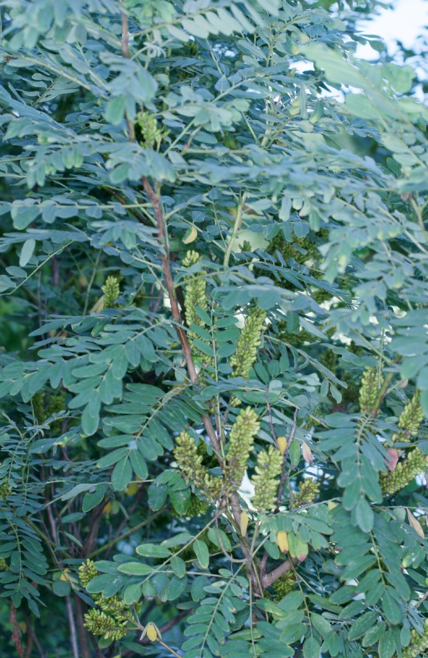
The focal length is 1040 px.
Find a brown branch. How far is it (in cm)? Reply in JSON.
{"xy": [187, 354], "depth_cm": 143.9}
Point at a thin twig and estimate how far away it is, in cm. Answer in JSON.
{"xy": [125, 55], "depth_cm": 129.2}
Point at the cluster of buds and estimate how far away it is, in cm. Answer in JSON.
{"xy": [194, 296], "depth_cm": 143.0}
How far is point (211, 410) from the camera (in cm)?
143.4
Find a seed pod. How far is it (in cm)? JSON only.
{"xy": [266, 479], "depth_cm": 133.1}
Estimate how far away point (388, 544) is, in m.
1.368
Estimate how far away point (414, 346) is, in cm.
124.7
